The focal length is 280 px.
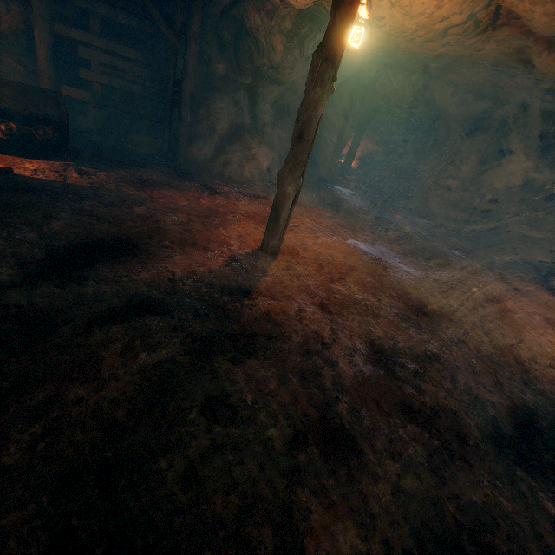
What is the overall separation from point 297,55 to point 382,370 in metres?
9.55

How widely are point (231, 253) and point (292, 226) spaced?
247cm

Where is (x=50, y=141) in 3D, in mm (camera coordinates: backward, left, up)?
(-5664, 4629, 2770)

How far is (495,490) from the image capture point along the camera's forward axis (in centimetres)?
247

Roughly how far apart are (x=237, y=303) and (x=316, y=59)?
3.52 metres

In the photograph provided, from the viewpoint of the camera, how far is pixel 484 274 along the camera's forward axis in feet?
27.9

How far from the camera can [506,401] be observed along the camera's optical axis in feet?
11.7

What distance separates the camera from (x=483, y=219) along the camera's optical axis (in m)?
12.9

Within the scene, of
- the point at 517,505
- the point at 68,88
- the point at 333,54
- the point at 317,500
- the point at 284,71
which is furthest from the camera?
the point at 284,71

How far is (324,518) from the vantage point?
190cm

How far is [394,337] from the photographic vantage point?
405cm

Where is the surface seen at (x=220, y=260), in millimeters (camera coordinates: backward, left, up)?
(-4570, 935, 279)

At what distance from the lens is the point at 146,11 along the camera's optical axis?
23.5 feet

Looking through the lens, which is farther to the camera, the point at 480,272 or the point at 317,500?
the point at 480,272

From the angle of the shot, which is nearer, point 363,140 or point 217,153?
point 217,153

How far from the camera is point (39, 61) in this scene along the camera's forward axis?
7.08 m

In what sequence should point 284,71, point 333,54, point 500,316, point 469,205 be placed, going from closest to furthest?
point 333,54 → point 500,316 → point 284,71 → point 469,205

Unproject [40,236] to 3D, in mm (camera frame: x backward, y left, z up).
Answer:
(-3586, 3065, 532)

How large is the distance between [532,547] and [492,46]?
359 inches

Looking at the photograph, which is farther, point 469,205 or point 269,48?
point 469,205

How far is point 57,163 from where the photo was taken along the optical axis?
5910mm

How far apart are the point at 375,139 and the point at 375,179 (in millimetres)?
2965

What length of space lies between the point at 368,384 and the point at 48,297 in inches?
138
